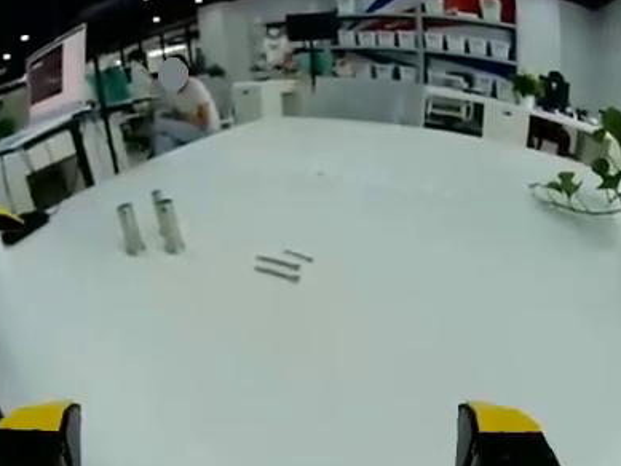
Operator: depth check: the surface at [240, 24] beyond the surface at [168, 131]? (Y/N)
Robot: Y
Operator: What depth would a depth sensor at the camera report for the surface at [299, 125] in m? Roughly is fine.
Robot: 1.07
Operator: Please compute the straight-line distance between the surface at [299, 125] and the surface at [168, 131]. [m] Roughly is fine.
Robot: 1.66
Operator: Which is further into the scene, the surface at [122, 406] or the surface at [414, 93]?
Robot: surface at [414, 93]
Operator: The surface at [414, 93] to the surface at [240, 24], how far in m? Roughly is fine.
Robot: 5.22
